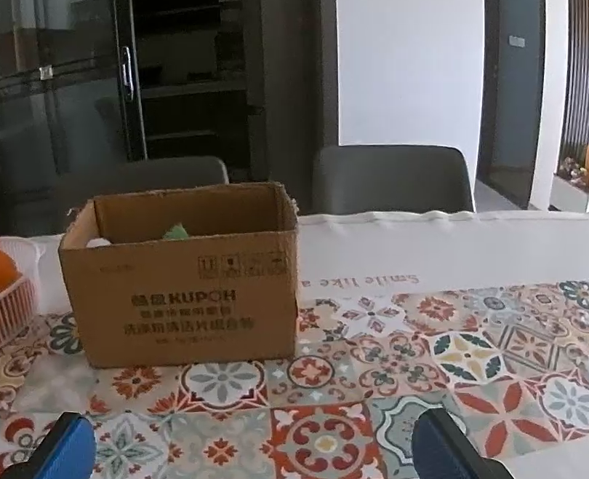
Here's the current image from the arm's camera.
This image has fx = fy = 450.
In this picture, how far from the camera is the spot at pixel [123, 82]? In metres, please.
~1.518 m
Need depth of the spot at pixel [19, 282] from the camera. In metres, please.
~0.479 m
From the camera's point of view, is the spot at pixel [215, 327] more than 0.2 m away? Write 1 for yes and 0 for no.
1
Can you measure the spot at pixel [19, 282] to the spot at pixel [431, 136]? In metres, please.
~1.539 m
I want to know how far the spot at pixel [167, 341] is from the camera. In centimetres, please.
~43.7 cm
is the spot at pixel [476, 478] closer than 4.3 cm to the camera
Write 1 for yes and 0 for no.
0
